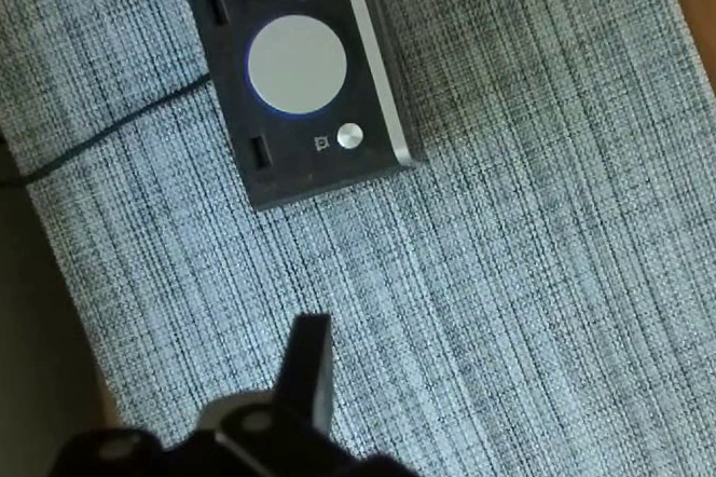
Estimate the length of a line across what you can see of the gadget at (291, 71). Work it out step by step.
Actual size: about 7.0 cm
Opposite edges: (216, 94), (382, 45)
Size in the image = sqrt((382 - 216)^2 + (94 - 45)^2) = 173 px
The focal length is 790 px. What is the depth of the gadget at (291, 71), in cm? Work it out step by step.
Depth = focal length * actual size / size in the image = 790 * 7.0 / 173 = 32.0 cm
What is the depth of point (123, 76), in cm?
37.8
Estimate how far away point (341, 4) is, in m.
0.321
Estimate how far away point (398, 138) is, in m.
0.324
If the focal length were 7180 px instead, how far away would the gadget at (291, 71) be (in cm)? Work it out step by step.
Depth = focal length * actual size / size in the image = 7180 * 7.0 / 173 = 290.5 cm
